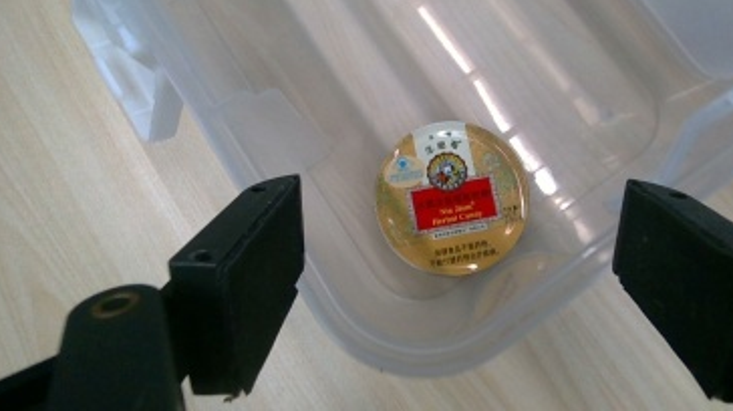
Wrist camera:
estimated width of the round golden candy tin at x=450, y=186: 2.7in.
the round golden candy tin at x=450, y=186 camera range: 7.8in.
